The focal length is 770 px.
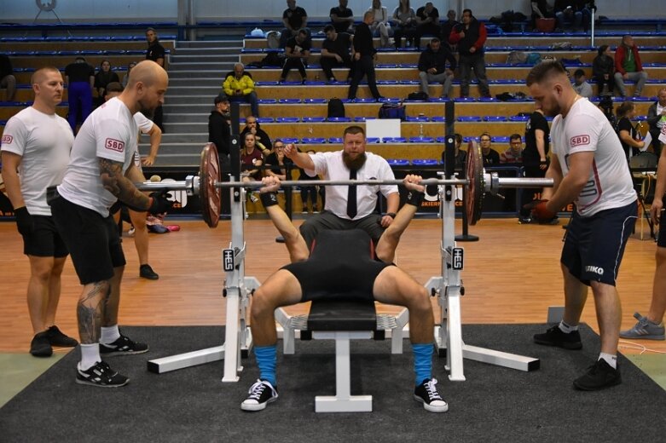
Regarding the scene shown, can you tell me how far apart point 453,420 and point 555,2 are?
15.8m

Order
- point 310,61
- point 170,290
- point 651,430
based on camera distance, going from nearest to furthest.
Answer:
point 651,430 → point 170,290 → point 310,61

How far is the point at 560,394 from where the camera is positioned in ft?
12.6

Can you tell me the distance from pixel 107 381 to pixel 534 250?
5.45 meters

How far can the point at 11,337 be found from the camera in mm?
5047

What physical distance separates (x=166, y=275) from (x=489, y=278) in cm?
294

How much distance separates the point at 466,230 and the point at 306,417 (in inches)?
204

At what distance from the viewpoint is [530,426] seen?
343cm

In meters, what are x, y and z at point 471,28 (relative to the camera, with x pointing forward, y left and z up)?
(14.30, -2.56, 3.58)

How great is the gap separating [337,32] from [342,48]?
3.21 ft

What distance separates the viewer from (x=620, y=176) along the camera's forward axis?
4062 mm

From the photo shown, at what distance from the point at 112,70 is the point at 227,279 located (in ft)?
39.8

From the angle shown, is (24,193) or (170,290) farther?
(170,290)

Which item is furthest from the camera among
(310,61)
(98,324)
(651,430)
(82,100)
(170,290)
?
(310,61)

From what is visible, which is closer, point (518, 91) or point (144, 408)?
point (144, 408)

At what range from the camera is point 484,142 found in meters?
10.9

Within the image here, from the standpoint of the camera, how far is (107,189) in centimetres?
393

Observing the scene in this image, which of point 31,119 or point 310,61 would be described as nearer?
point 31,119

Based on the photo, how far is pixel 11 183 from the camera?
4441 mm

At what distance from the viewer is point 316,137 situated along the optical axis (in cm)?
1323

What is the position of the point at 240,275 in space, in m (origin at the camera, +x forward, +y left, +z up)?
(4.41, 0.53, -0.31)

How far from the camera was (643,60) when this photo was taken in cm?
1579

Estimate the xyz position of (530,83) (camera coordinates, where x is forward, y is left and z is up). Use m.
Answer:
(4.11, -1.06, 0.73)
